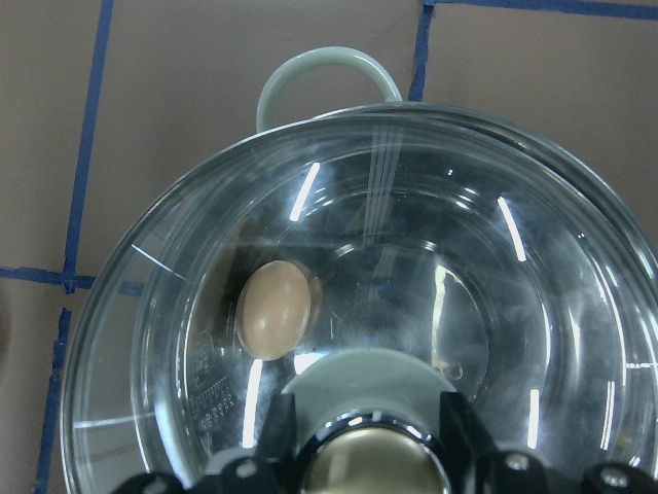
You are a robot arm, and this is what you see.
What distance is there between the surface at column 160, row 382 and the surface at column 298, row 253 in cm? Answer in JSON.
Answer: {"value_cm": 9.7}
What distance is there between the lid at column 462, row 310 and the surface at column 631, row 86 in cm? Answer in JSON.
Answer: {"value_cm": 20.3}
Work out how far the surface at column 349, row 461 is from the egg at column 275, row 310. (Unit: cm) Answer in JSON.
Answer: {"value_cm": 14.1}
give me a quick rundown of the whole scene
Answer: A shiny metal pot with a clear lid over it sits on a brownish surface marked with blue lines. A brown egg is visible through the lid, and part of the gripper shows at the bottom edge. Bright light streaks reflect off the lid and the metal.
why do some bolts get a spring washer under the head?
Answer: It's meant to keep tension on the bolt so it is less likely to work loose from vibration.
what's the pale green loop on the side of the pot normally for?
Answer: It's a handle, used for holding or lifting the pot.
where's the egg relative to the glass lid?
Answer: The egg is under the glass lid, inside the metal pot.
